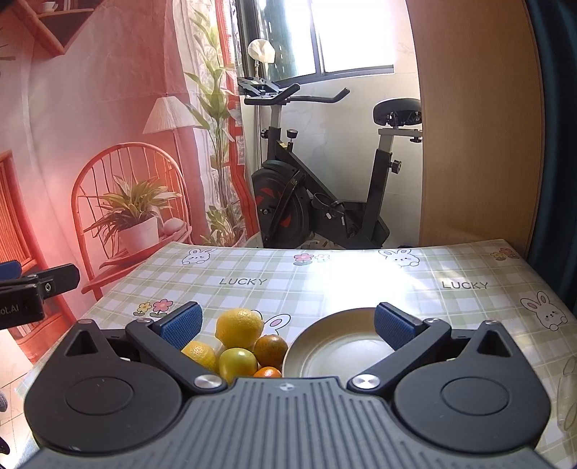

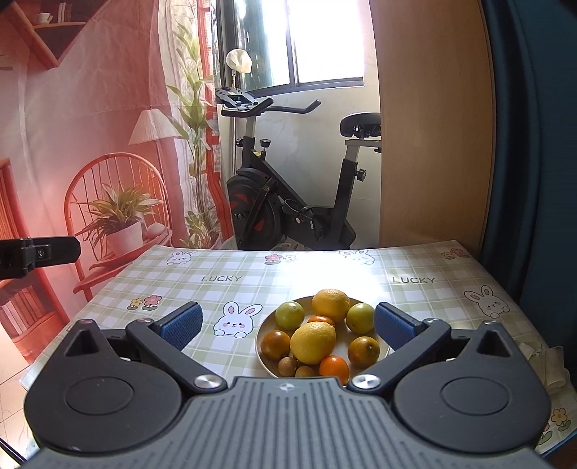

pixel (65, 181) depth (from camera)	0.555 metres
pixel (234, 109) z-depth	1.074 metres
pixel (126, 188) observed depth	0.749 metres
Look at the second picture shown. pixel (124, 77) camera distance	0.660 metres
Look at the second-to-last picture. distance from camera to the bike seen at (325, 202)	1.032 metres
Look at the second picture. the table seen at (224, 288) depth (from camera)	0.532 metres
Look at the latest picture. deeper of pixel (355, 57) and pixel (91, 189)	pixel (355, 57)
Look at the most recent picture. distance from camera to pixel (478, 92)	0.435 metres
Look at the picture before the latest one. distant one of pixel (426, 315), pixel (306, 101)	pixel (306, 101)
